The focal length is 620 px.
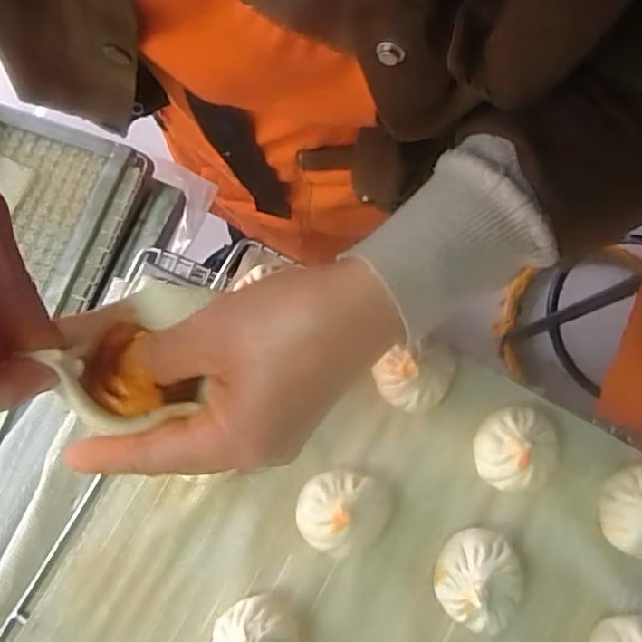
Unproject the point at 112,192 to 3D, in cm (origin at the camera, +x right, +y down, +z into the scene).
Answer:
(-17.1, -10.7, 50.4)

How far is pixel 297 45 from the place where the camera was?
246mm

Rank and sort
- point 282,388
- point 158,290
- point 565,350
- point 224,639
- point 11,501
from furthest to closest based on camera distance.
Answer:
point 565,350 → point 11,501 → point 224,639 → point 158,290 → point 282,388

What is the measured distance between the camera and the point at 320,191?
491mm

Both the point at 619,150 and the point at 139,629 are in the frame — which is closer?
the point at 619,150

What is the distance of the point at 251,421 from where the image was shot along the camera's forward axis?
22.9 cm

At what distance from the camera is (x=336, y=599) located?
1.384 ft

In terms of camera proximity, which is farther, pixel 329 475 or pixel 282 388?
pixel 329 475

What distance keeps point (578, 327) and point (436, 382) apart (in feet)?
2.360

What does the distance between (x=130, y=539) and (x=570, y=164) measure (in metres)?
0.357

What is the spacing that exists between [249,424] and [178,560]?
0.237 meters

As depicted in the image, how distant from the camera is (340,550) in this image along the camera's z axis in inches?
15.97

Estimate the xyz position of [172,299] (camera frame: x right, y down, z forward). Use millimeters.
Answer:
(-66, -11, 277)

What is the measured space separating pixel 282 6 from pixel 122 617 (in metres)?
0.381

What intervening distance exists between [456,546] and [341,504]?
79 millimetres

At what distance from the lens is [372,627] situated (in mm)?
420

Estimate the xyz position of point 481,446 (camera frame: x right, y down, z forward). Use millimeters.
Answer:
(106, 81, 420)

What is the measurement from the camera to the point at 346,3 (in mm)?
198

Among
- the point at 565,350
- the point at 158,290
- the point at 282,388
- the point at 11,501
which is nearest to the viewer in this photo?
the point at 282,388

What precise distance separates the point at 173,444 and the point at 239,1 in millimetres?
176

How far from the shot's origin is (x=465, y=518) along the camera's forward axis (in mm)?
429

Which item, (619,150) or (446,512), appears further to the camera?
(446,512)

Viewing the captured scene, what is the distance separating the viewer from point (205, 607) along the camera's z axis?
1.380ft
